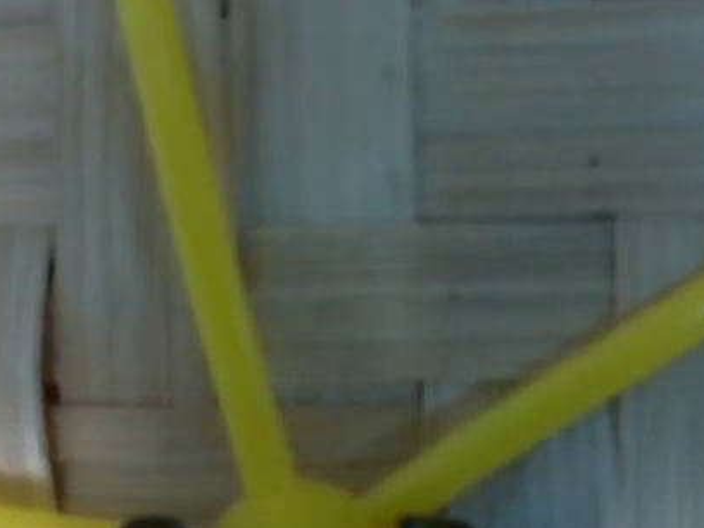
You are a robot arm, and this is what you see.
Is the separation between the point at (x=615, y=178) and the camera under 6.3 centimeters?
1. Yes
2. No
2. No
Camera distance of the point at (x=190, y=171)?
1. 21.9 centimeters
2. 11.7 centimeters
2. 11.7 centimeters
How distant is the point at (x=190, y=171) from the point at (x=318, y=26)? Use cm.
1.5 centimeters
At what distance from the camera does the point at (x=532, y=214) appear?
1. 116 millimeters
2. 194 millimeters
1. 116 millimeters
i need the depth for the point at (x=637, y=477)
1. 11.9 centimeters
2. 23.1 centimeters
1. 11.9 centimeters
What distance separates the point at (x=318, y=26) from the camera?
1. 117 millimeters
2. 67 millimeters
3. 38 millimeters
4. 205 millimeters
1. 117 millimeters
